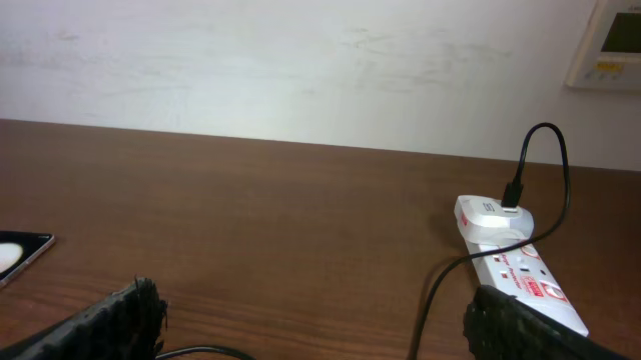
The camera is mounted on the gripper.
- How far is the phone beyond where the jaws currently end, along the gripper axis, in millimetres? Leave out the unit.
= 213
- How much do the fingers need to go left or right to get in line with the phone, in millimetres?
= left: 320
